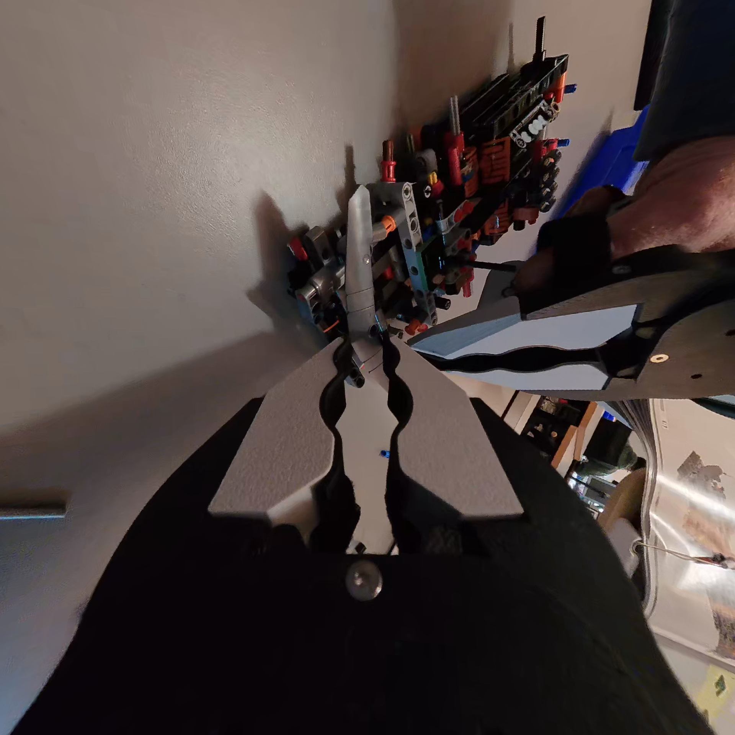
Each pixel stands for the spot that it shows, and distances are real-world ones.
Q: How far is pixel x=161, y=516 away from pixel x=177, y=33? Don't use digits.
A: one hundred thirty-three millimetres
Q: How far is pixel x=76, y=598 away from pixel x=193, y=154? Don't use digits.
A: one hundred seventy-nine millimetres
Q: How far is pixel x=20, y=637 away from pixel x=338, y=330? Don't use digits.
A: one hundred seventy-four millimetres
Q: Given pixel x=193, y=154 and pixel x=161, y=516, return the one farther from the camera.
A: pixel x=193, y=154
Q: Pixel x=177, y=33 and pixel x=20, y=637: how much farther off is the second one? Don't use digits.
A: twenty-five millimetres
